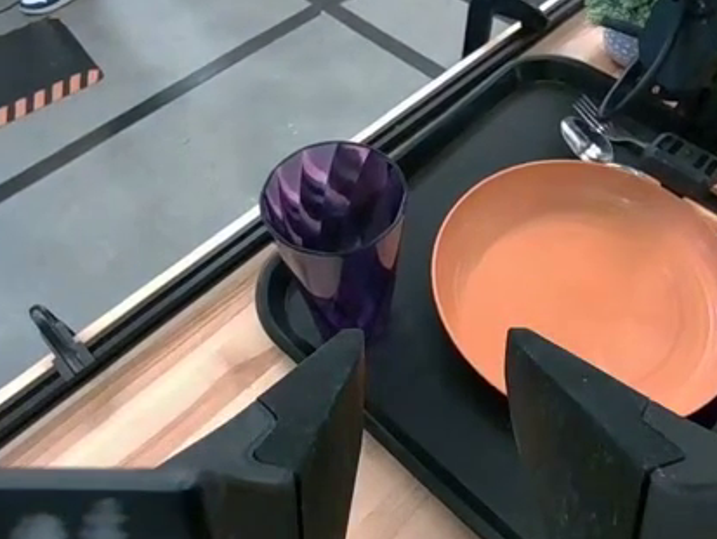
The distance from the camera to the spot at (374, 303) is 16.1 inches.
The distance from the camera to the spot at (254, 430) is 2.6 inches.
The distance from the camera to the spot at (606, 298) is 18.5 inches.
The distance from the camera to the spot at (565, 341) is 17.8 inches.
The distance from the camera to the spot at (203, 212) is 67.9 inches.
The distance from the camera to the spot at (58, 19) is 92.3 inches.
